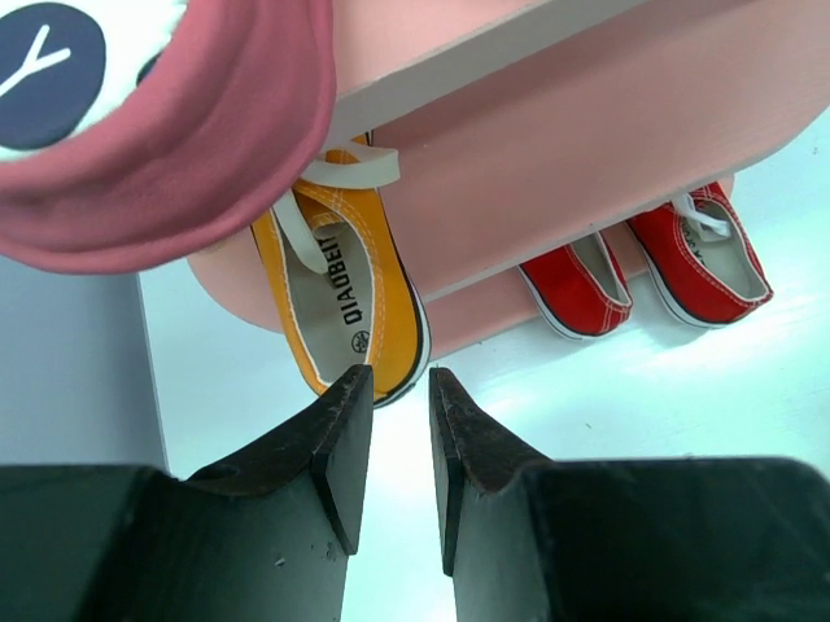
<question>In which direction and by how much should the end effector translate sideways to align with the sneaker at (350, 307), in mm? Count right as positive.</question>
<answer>-28</answer>
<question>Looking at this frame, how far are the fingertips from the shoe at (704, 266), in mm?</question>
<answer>281</answer>
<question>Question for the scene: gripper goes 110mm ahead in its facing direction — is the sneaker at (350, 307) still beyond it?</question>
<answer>no</answer>
